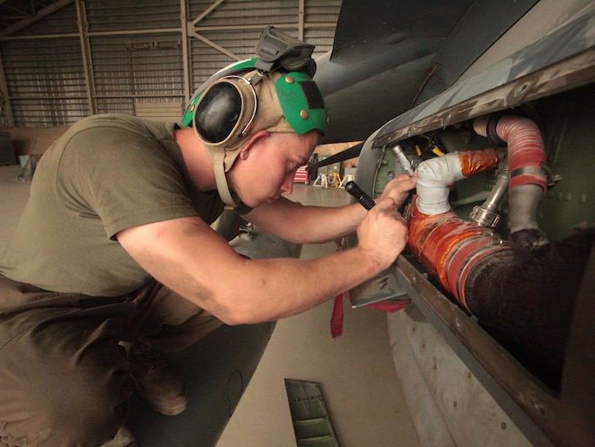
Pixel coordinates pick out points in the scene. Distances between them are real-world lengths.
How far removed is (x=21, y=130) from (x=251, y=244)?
37.6 ft

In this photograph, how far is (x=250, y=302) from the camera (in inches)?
28.0

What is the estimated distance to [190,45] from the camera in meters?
9.44

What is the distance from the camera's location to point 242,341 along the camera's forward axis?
1.32 m

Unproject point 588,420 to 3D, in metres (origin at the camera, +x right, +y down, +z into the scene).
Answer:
(0.27, 0.18, 0.31)

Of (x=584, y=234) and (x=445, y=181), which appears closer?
(x=584, y=234)

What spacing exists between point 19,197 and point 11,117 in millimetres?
8841

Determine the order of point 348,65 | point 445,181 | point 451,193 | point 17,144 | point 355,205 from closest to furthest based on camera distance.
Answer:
point 445,181
point 451,193
point 355,205
point 348,65
point 17,144

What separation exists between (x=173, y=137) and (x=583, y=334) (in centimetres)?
97

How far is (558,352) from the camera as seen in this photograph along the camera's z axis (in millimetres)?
420

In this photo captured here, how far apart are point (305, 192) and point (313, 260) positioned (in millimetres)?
4922

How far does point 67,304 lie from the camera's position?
88 cm

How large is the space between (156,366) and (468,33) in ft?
5.38

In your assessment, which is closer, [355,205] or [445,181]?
[445,181]

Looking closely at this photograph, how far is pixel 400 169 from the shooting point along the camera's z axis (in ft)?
3.83

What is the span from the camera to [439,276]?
0.66 m

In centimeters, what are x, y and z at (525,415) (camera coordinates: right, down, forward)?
(27, 23, 39)

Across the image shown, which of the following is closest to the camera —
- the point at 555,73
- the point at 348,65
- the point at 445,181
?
the point at 555,73

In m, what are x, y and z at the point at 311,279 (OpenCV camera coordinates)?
(0.03, 0.13, 0.78)

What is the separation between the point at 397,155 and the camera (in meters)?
1.06

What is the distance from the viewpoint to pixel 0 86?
10.4 m

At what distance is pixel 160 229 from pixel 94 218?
0.90 ft
